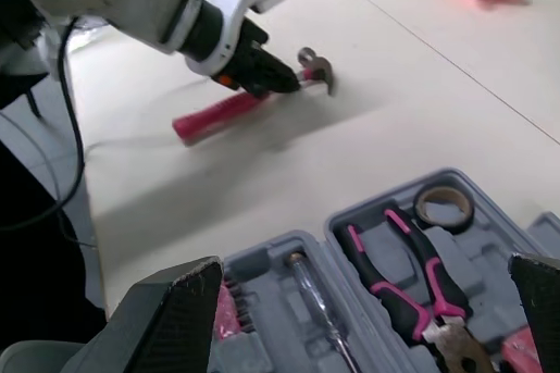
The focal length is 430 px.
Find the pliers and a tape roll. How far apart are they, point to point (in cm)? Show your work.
Pliers: at (460, 353), depth ≈ 24.2 cm
Tape roll: at (433, 194), depth ≈ 32.5 cm
Gap across the image ≈ 10.0 cm
Depth gap = 32.5 − 24.2 = 8.3 cm
Total distance = √(gap across the image² + depth gap²) = √(10.0² + 8.3²) = 13.0 cm
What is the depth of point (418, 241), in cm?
29.6
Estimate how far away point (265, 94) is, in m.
0.421
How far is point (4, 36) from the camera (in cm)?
28.0
